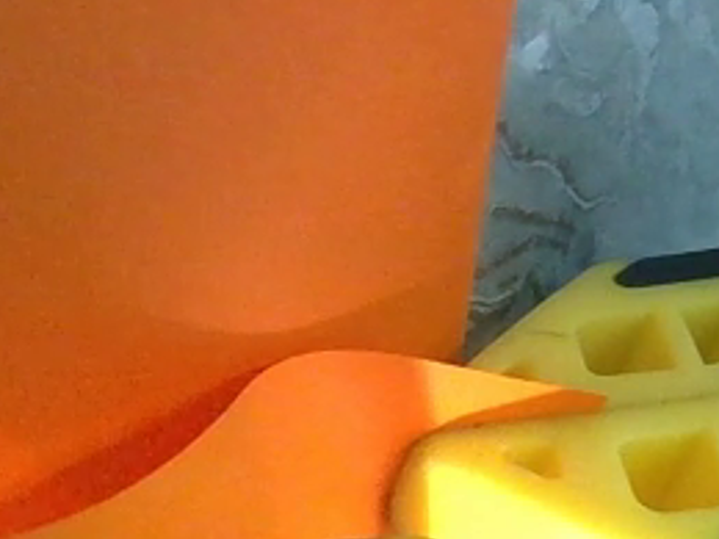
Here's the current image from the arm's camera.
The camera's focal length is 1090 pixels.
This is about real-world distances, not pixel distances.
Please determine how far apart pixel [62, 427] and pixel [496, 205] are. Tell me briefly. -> Just about 2.6 inches.
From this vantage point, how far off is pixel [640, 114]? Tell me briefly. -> I'd estimate 6.4 inches.
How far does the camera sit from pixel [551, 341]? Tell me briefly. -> 5.2 inches, roughly.
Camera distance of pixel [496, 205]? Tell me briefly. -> Looks like 5.5 inches.
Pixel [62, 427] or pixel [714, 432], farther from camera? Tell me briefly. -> Pixel [714, 432] sits farther back.
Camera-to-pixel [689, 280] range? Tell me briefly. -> 5.4 inches or so.
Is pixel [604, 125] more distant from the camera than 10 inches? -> No
